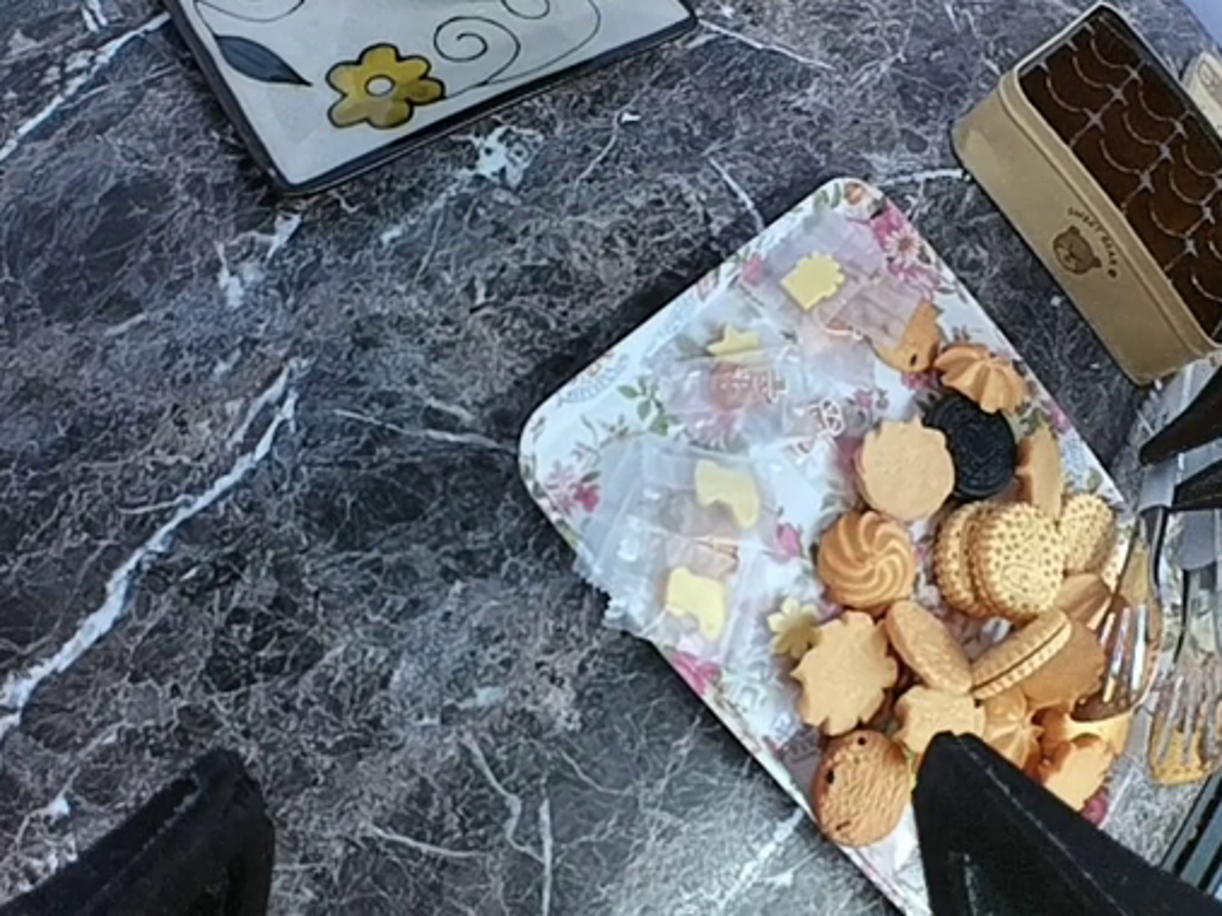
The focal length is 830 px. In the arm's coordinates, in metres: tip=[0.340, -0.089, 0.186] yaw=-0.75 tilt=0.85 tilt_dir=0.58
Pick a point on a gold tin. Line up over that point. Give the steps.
Gold tin: pixel (1056, 225)
Spot straight below the gripper: (456, 732)
Gap right in the image ≈ 0.289 m
Gap up in the image ≈ 0.218 m
Image right, in the arm's axes = (cos(yaw), sin(yaw)) = (cos(-0.75), sin(-0.75)) = (0.732, -0.682)
Image up, in the arm's axes = (-sin(yaw), cos(yaw)) = (0.682, 0.732)
Move = gap right * image right + gap up * image up = 0.289 * (0.732, -0.682) + 0.218 * (0.682, 0.732) = (0.360, -0.038) m
Target = tip + move = (0.340, -0.089) + (0.360, -0.038) = (0.700, -0.127) m
Distance to move = sqrt(0.360^2 + (-0.038)^2) = 0.362 m
Lined up to begin with (within 0.02 m)? 0.362 >= 0.02, so no
